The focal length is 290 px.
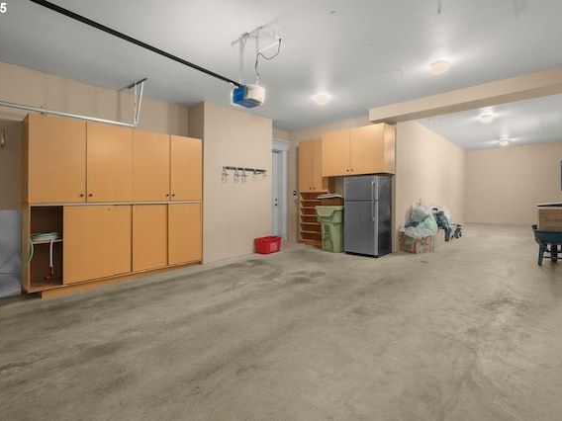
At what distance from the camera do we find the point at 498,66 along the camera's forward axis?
12.2 ft

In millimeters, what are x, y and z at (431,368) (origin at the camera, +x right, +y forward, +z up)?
(963, 1862, -1009)

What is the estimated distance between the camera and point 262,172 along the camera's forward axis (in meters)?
5.92

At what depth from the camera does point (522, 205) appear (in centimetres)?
1021

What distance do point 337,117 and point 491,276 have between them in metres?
3.91

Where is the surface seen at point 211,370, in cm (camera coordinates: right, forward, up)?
(-45, 186, -103)

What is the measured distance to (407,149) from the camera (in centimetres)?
617

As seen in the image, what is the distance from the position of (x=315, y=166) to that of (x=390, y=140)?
1760 millimetres

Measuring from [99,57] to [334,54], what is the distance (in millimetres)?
2759

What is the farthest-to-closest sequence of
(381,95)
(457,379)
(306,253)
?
(306,253) → (381,95) → (457,379)

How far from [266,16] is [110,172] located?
2678 mm

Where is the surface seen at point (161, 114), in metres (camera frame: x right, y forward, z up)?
(-2.01, 4.87, 1.63)

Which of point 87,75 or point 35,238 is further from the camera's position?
point 87,75

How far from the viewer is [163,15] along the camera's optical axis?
2639 millimetres

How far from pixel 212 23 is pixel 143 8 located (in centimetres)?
59

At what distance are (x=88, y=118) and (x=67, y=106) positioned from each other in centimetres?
43

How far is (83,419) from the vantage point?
1434 millimetres

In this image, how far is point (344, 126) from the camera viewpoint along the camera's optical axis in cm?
635

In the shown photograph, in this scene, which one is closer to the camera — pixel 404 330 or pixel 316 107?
pixel 404 330

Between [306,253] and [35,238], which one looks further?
[306,253]

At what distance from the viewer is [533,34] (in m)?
2.99

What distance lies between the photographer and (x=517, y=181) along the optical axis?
10238 mm

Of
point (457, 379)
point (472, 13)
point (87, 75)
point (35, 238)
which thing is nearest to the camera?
point (457, 379)
